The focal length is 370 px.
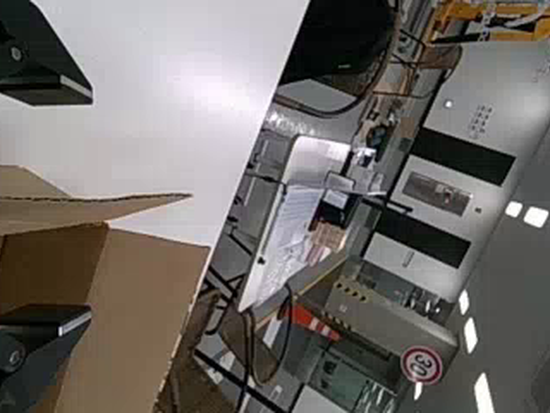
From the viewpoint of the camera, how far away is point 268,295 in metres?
1.415

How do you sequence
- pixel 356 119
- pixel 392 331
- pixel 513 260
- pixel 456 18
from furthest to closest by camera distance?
pixel 392 331 → pixel 513 260 → pixel 456 18 → pixel 356 119

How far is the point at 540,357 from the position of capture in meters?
4.037

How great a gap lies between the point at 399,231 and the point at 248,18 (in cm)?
977.2

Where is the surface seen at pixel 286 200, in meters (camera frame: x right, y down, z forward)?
(0.032, -0.018, 1.125)

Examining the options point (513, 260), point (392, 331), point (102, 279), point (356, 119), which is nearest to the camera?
point (102, 279)

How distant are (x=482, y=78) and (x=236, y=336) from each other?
8.816 m

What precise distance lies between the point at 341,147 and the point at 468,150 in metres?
8.588

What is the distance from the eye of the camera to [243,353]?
1994mm

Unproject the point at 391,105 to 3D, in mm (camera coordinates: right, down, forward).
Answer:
(1520, -1328, 4964)

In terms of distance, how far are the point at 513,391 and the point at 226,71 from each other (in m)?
5.147

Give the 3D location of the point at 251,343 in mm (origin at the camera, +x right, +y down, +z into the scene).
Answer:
(-112, 647, 1755)

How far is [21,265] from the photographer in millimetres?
270

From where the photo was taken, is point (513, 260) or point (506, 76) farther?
point (506, 76)

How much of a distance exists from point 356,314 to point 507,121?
17.778 ft

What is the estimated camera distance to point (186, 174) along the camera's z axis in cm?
47.7

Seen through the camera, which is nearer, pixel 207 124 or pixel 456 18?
pixel 207 124

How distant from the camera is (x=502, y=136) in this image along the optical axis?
27.959 feet

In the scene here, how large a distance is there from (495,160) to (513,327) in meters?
4.765

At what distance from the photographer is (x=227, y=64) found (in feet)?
1.490

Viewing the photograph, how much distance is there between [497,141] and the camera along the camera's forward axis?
8580 millimetres

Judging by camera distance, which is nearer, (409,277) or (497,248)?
(497,248)

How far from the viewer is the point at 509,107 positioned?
838.1cm
